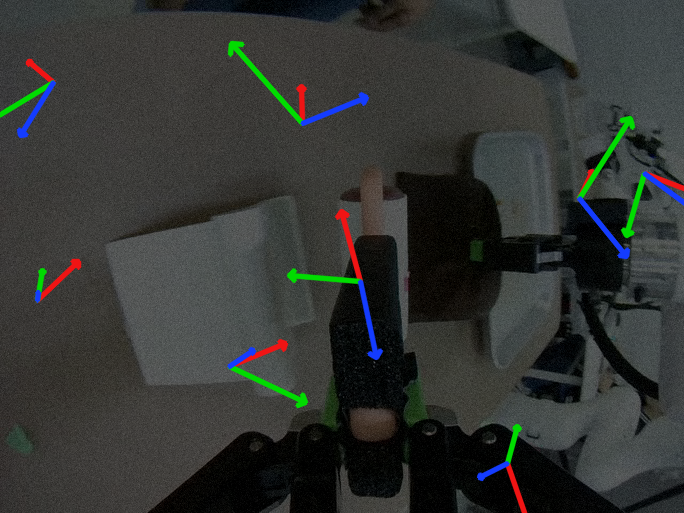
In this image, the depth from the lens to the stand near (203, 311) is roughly 8.7 inches.
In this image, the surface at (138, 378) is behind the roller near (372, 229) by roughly 3.1 inches.
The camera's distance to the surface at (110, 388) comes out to 8.8 inches.
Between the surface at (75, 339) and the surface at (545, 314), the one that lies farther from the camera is the surface at (545, 314).
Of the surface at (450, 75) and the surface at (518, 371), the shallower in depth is the surface at (450, 75).
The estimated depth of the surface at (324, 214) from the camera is 13.5 inches.
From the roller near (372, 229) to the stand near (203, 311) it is 4.8 inches.
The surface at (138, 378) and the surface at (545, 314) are 28.5 inches apart.
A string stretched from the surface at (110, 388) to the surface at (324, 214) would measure 8.9 inches.
